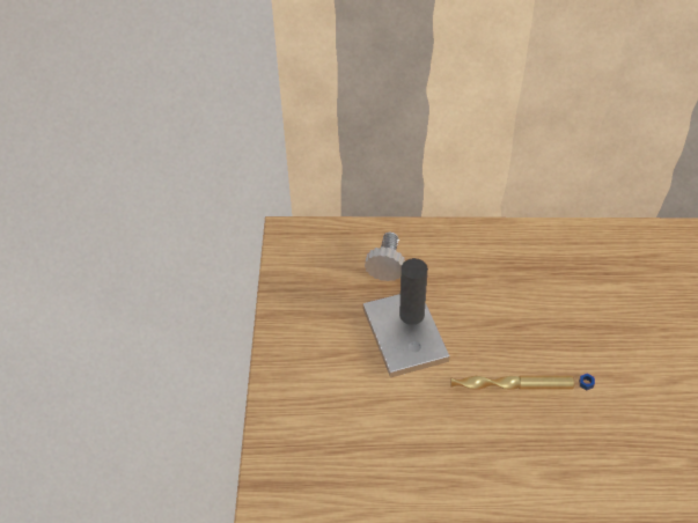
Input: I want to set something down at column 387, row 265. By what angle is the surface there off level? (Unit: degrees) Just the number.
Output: 90
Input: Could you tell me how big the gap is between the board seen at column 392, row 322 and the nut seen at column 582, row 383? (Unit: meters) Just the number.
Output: 0.118
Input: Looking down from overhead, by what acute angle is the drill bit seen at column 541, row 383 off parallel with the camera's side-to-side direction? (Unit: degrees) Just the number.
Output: 1
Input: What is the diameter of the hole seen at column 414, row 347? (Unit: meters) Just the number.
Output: 0.011
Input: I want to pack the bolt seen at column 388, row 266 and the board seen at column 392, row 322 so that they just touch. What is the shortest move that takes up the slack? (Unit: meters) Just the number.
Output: 0.019
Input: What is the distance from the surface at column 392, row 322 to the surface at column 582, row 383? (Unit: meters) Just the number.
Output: 0.180
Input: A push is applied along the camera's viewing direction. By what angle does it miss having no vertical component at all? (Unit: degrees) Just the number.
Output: 50
